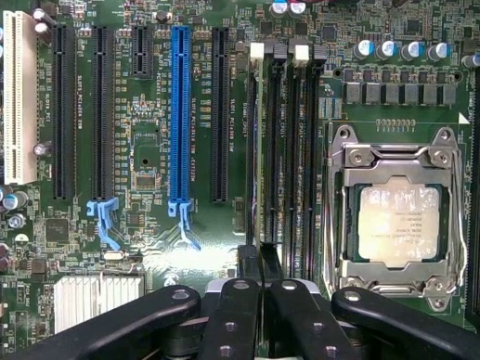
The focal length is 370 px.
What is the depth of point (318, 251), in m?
0.198
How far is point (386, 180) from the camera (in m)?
0.194
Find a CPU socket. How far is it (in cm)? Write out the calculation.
Pixel: (394, 195)
Edge pixels: (323, 216), (462, 219)
Size in pixels = √((462 - 323)² + (219 - 216)²) = 139 px
True size ≈ 7.6 cm
Distance from the camera = focal length × true size / size in pixels = 370 × 7.6 / 139 = 20.2 cm
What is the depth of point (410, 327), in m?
0.084
